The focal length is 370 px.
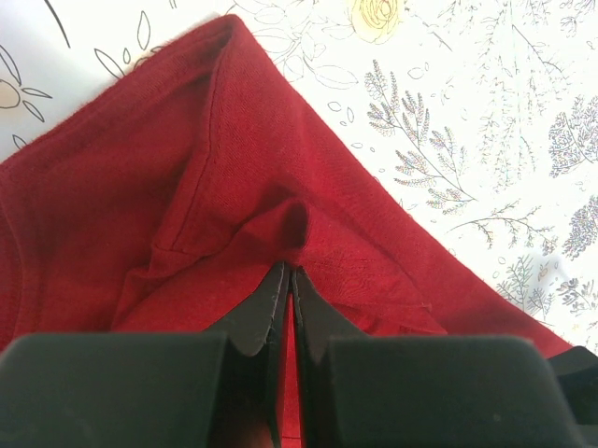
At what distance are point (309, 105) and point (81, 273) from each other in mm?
105

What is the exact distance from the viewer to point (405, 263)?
19.8cm

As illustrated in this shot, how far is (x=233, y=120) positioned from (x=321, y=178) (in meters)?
0.049

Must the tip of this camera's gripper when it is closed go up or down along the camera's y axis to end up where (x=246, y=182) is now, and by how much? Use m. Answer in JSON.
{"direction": "up", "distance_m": 0.034}

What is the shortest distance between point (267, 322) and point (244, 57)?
0.083 metres

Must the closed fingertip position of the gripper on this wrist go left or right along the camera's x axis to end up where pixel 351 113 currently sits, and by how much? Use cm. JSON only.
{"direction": "right", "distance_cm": 2.7}

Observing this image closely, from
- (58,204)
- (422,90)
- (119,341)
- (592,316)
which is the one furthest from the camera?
(592,316)

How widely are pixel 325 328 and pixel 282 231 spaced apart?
0.065 metres

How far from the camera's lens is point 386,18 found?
0.142 metres

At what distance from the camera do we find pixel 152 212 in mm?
130

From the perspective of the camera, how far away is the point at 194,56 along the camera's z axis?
11.6cm

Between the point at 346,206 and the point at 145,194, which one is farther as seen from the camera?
the point at 346,206

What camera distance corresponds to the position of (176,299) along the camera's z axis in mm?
139

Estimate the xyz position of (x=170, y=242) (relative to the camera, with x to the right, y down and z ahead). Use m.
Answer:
(-0.042, 0.005, 0.127)

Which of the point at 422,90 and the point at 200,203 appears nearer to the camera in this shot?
the point at 200,203

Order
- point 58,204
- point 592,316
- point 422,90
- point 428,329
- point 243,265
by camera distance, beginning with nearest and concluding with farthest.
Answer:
point 58,204 < point 243,265 < point 422,90 < point 428,329 < point 592,316

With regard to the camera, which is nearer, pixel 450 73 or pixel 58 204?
pixel 58 204

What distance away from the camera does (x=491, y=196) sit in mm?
217

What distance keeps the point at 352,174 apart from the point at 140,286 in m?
0.099

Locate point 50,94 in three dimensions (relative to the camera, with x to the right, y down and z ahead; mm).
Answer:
(-72, -40, 108)

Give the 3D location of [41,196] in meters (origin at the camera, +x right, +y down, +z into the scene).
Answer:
(-0.076, -0.009, 0.110)

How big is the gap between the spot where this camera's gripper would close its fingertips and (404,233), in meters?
0.073

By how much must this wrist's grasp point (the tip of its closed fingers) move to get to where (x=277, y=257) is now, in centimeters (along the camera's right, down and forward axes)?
(-0.4, -0.6, -0.4)

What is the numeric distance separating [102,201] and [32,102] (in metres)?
0.034

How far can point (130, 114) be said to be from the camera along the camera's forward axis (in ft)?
0.380

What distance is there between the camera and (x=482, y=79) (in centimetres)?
17.6

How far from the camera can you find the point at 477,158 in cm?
19.8
